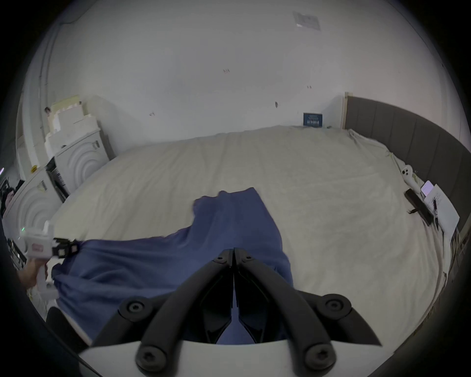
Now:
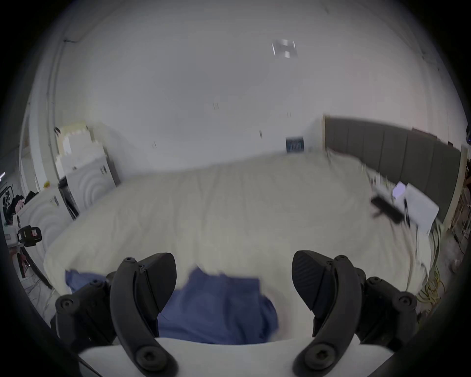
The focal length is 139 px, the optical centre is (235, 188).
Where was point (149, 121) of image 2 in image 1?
[147, 86]
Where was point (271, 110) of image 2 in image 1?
[289, 79]
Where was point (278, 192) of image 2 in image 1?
[307, 169]
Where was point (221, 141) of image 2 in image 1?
[230, 108]
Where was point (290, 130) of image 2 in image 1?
[308, 105]
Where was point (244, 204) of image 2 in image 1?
[265, 180]
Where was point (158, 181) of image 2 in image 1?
[155, 152]
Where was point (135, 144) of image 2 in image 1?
[132, 113]
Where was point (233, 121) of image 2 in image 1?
[245, 86]
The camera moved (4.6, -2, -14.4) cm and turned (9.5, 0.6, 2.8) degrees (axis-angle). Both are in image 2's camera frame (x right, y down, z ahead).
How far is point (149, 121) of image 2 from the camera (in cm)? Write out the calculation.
Same point in image 1: (147, 86)
Lens distortion: too large to triangulate
Depth by eye: about 102.3 cm
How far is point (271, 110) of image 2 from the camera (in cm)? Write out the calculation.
Same point in image 1: (289, 79)
Lens distortion: too large to triangulate
Depth by eye: about 103.1 cm
